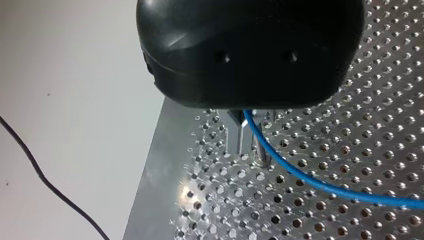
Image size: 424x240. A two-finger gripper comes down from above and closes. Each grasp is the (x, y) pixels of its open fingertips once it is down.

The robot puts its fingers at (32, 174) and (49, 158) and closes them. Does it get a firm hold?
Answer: Yes

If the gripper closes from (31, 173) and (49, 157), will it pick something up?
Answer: Yes

